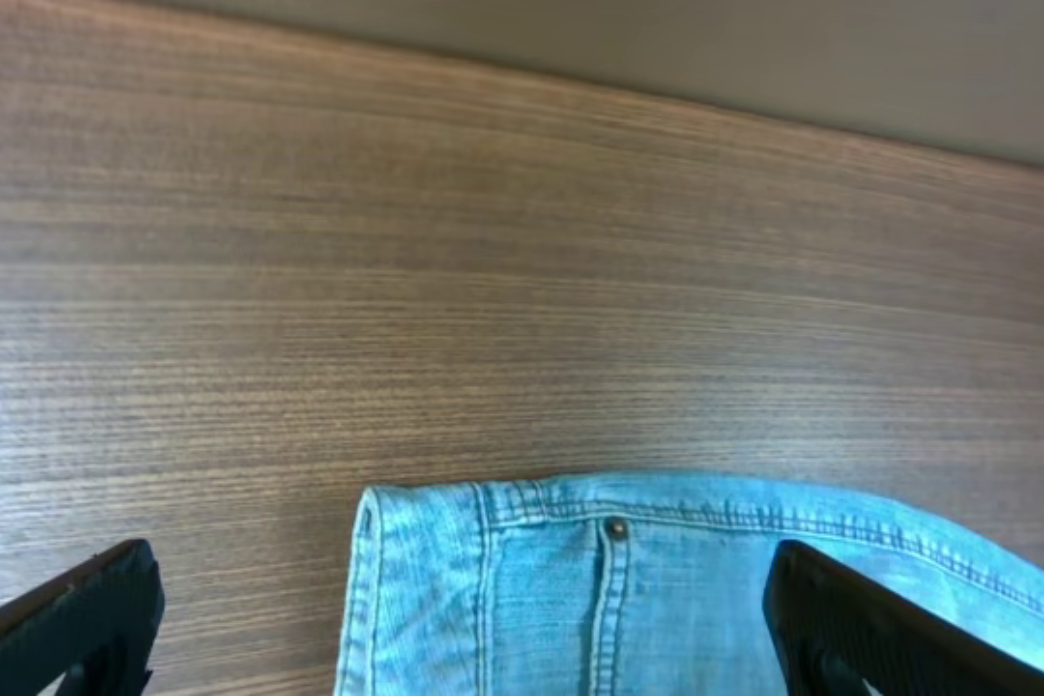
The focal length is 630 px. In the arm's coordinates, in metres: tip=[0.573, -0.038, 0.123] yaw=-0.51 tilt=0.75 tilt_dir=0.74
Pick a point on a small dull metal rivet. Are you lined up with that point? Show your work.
Small dull metal rivet: at (617, 526)
Going straight down, the gripper lands at: (361, 535)
Gap right in the picture ≈ 0.095 m
Gap up in the picture ≈ 0.002 m
Picture right, in the arm's axes = (cos(yaw), sin(yaw)) = (cos(-0.51), sin(-0.51)) = (0.873, -0.488)
Picture up, in the arm's axes = (-sin(yaw), cos(yaw)) = (0.488, 0.873)
Move = gap right × picture right + gap up × picture up = 0.095 × (0.873, -0.488) + 0.002 × (0.488, 0.873) = (0.084, -0.045) m
Goal = tip + move = (0.573, -0.038) + (0.084, -0.045) = (0.657, -0.083) m
Length of the move = √(0.084² + (-0.045)²) = 0.095 m
Lined up (within 0.02 m)? 0.095 ≥ 0.02, so no
